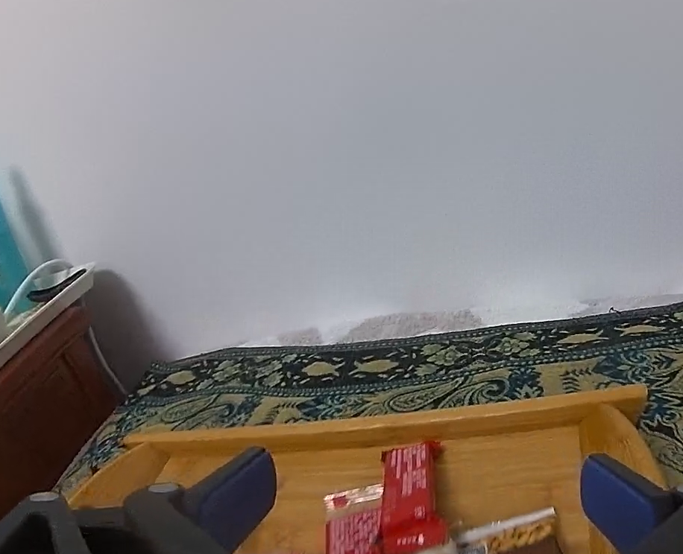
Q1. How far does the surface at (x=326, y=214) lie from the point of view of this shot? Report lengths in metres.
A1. It's roughly 0.526 m from the lens.

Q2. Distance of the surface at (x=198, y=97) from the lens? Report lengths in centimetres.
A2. Somewhere near 50.9 cm.

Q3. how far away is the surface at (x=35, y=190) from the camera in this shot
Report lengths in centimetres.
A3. I'd estimate 61.8 cm.

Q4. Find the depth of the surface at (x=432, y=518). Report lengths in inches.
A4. Roughly 9.7 in.

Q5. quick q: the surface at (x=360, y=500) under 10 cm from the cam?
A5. nope

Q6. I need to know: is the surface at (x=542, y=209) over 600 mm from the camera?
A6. nope

